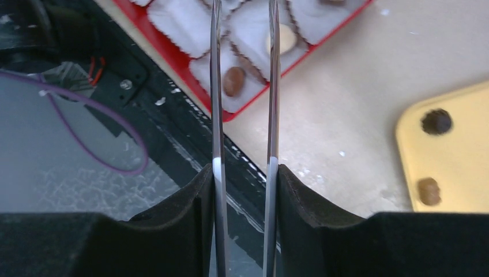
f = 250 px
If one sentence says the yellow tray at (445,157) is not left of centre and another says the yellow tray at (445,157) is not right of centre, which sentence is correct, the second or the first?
the first
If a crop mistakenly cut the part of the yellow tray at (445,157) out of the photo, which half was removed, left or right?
right
